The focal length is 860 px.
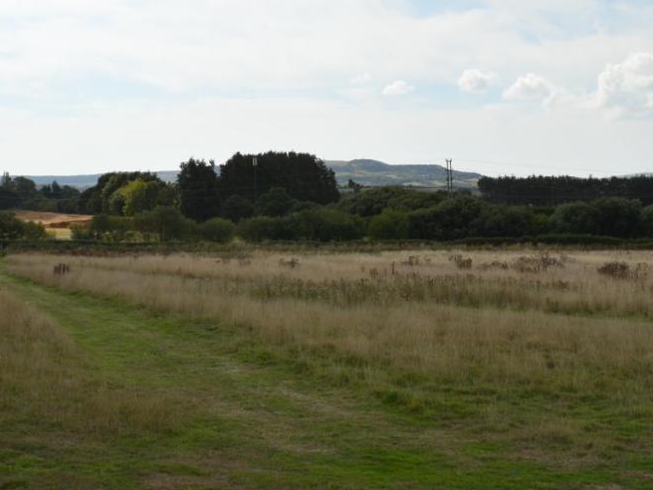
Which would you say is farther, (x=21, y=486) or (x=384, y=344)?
(x=384, y=344)

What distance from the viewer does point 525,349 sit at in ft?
52.7

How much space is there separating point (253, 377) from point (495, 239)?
167 feet

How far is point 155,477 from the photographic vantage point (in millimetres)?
8797

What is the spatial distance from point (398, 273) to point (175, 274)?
9080mm

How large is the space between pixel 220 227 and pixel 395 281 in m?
45.7

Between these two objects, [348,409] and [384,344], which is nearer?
[348,409]

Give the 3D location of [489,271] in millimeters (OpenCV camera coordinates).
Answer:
(6091, 976, 32234)

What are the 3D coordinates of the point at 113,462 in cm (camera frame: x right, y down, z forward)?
(-229, 233, 931)

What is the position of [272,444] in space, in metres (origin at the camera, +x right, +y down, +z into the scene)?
(-0.65, 2.39, 10.40)

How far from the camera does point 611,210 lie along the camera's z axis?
64397 mm

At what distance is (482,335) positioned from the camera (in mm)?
17204

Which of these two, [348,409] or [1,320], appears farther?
[1,320]

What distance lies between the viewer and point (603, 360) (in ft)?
48.8

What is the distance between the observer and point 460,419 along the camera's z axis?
11805 millimetres

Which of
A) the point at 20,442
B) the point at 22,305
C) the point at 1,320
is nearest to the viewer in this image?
the point at 20,442

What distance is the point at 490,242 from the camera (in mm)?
62786

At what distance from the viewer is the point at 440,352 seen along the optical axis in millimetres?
15753

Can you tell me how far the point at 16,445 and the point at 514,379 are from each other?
773 centimetres

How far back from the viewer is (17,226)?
7558 cm

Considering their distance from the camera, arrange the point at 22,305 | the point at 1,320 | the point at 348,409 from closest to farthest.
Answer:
1. the point at 348,409
2. the point at 1,320
3. the point at 22,305

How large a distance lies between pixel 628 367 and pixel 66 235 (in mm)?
71474

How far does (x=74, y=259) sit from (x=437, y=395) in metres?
38.8
